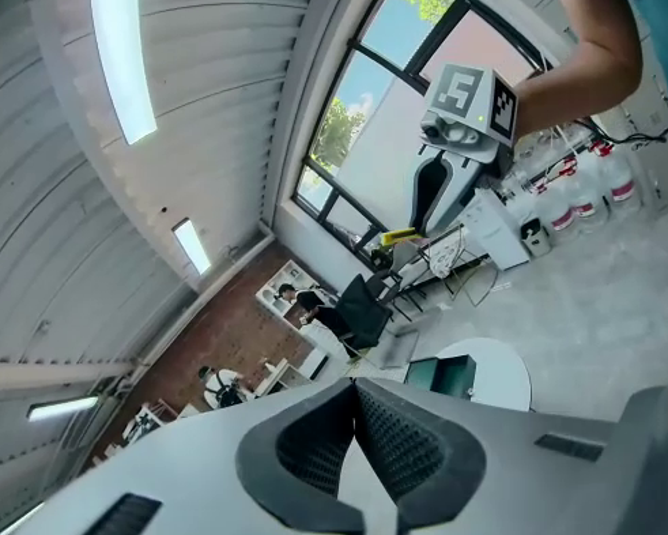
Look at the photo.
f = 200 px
In this image, the spot at (191, 257) is behind the box near (444, 376) by roughly 1.8 m.
The spot at (316, 143) has a depth from the camera of 3.0 m.
From the camera's viewpoint, the closer of the spot at (334, 128) and the spot at (215, 353) is the spot at (334, 128).
Along the camera's viewing axis, the spot at (323, 354) is 4.4 m out.
Looking through the camera, the spot at (195, 388) is about 3.5 m away.
